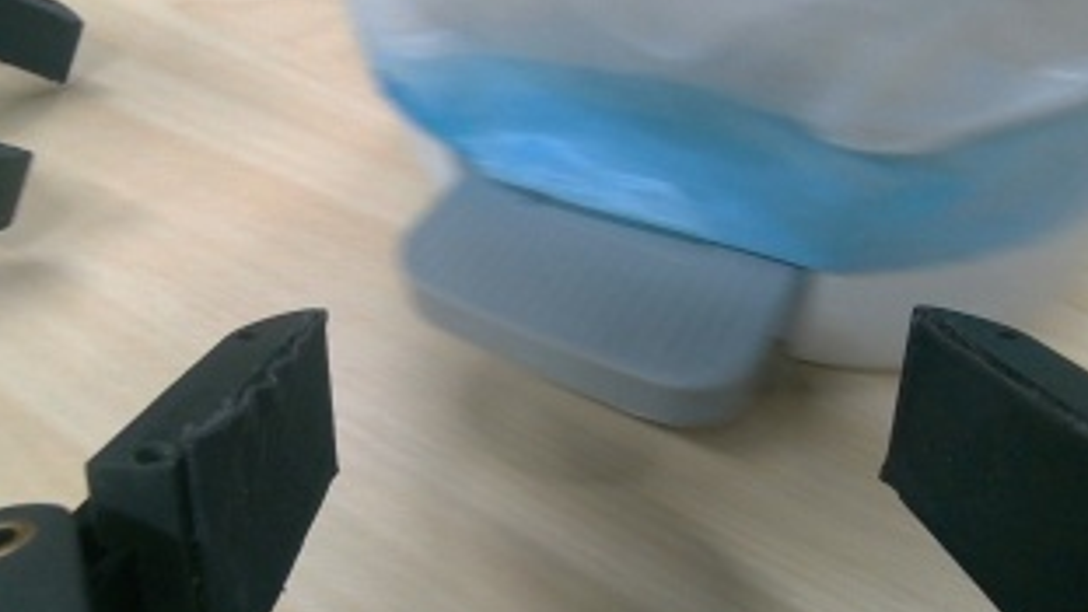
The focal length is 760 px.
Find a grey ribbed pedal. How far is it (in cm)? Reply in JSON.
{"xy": [641, 312], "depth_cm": 12.7}
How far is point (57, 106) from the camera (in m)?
0.237
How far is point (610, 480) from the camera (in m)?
0.144
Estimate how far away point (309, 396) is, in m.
0.086
